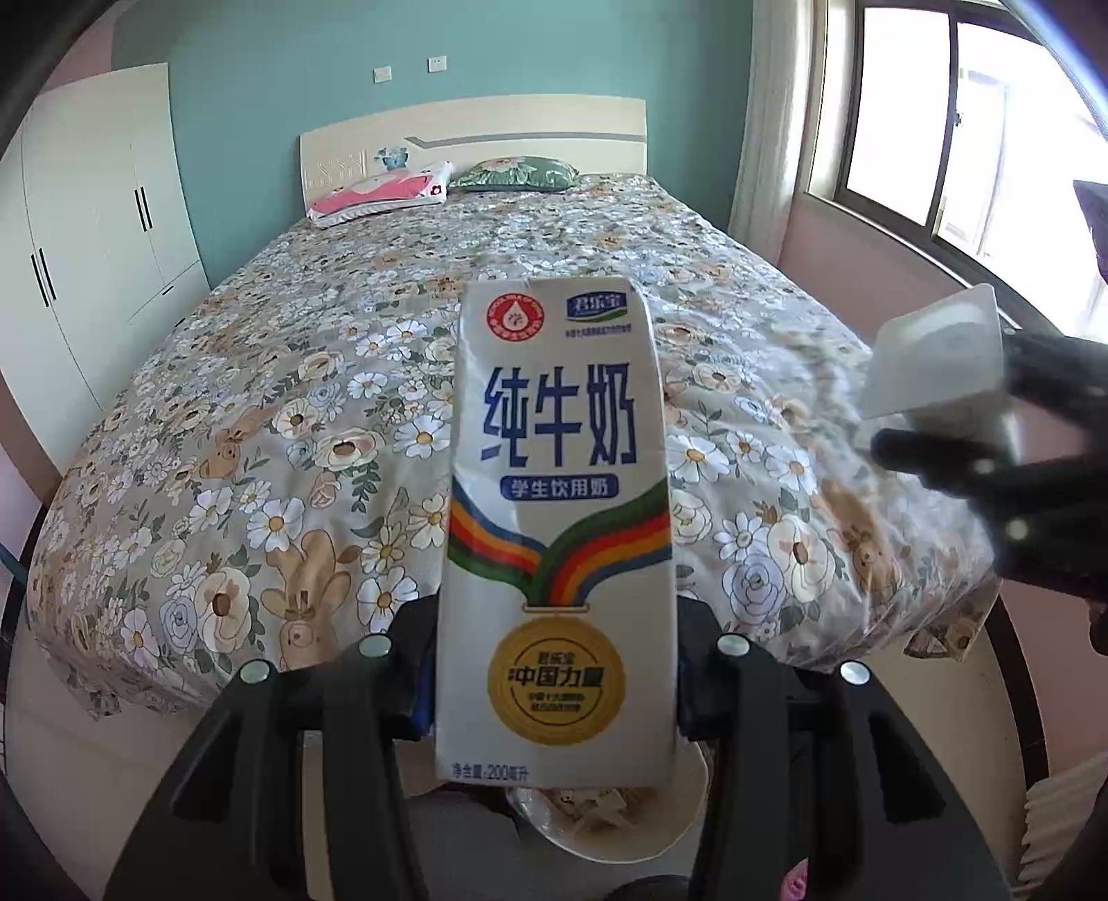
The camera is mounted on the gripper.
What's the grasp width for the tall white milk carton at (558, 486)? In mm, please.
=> 44mm
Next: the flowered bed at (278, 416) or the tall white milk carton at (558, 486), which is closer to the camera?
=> The tall white milk carton
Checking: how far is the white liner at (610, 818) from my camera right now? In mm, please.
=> 528mm
